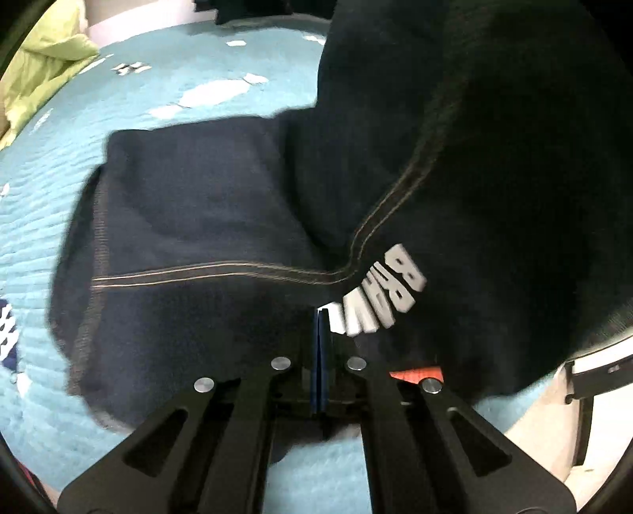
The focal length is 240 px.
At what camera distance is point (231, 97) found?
0.281 meters

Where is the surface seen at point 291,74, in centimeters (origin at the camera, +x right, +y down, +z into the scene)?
(-4.6, -32.4, 34.5)

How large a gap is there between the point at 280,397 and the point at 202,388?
2.5cm

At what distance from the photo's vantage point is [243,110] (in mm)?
271

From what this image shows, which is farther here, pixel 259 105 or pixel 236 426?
pixel 259 105

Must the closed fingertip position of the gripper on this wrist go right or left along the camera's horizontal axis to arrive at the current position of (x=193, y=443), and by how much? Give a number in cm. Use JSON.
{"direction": "left", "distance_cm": 3.1}

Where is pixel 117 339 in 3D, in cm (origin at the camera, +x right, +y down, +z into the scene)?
(-14.9, 6.3, 12.7)

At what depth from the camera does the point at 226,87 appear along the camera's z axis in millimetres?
292

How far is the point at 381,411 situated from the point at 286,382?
34 millimetres

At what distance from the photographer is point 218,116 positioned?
257 mm

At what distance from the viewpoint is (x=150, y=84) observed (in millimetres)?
274

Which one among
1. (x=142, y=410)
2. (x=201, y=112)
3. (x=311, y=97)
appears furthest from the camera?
(x=311, y=97)

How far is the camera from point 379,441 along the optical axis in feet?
0.146

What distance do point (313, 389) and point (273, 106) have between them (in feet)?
1.095

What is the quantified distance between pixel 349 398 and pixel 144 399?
15.1cm

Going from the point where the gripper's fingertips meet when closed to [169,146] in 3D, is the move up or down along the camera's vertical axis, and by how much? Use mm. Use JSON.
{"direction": "up", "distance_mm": 148}

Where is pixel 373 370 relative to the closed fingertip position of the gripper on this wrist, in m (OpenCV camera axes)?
(0.020, 0.005, -0.056)

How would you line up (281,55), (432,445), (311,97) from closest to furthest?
1. (432,445)
2. (311,97)
3. (281,55)

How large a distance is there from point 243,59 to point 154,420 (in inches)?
21.43

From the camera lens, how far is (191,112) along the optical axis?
0.830 ft

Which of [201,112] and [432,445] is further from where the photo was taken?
[201,112]

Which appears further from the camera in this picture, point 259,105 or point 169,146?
point 259,105

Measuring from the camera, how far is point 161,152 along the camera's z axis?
0.643 feet

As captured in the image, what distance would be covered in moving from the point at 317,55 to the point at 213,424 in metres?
0.627

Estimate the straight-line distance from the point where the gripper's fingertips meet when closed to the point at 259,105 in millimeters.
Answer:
294

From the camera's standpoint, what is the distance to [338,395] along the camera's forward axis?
0.067 metres

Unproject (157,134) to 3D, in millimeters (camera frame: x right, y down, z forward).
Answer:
(-178, -135, 204)
